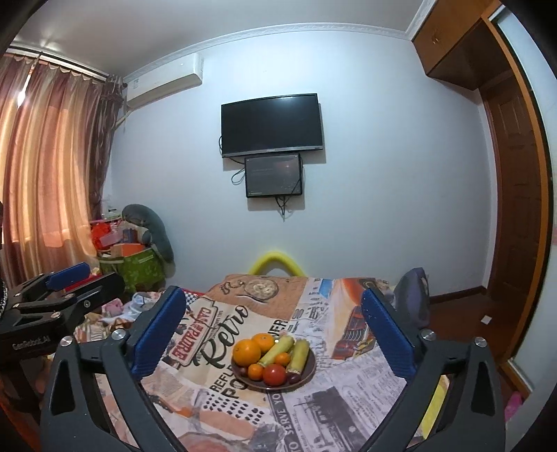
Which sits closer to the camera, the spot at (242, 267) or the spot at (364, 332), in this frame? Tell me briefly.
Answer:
The spot at (364, 332) is closer to the camera.
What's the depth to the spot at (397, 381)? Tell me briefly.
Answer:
Roughly 0.31 m.
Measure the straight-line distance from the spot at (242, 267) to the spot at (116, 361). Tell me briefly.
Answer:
Looks like 1.63 m.
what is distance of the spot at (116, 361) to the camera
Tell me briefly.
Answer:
Looks like 0.05 m.
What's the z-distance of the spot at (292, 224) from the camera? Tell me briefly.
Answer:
Approximately 1.55 m.
